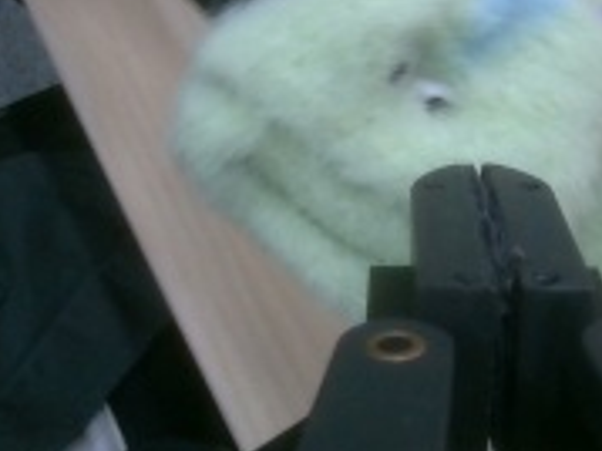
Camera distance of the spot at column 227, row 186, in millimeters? Approximately 132 mm
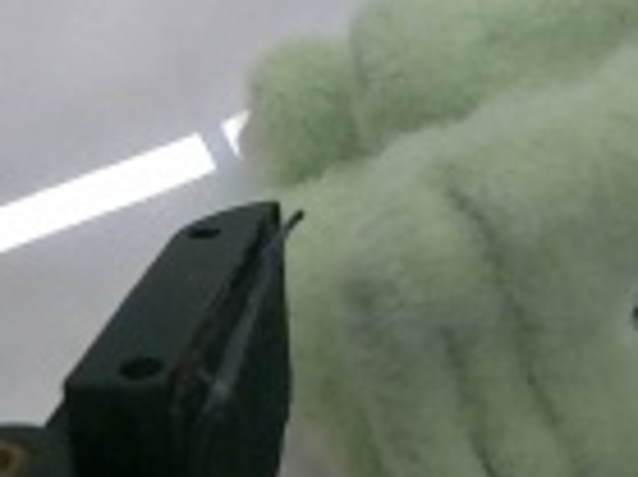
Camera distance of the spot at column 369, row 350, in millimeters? Approximately 108 mm
